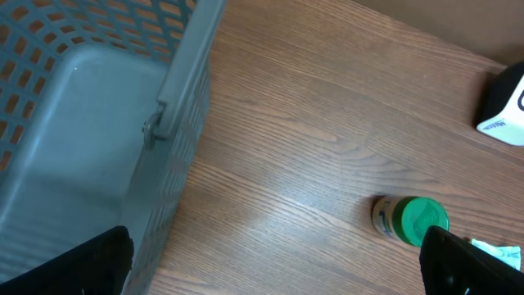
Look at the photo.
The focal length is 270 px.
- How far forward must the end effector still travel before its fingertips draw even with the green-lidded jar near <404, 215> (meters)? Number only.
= 0.157
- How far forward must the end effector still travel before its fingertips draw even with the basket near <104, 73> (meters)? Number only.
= 0.358
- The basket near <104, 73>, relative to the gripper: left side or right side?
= left
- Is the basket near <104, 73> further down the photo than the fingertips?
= no
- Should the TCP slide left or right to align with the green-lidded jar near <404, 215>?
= right
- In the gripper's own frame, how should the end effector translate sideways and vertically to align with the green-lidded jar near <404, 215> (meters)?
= right 0.156, down 0.122
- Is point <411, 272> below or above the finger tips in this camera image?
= below
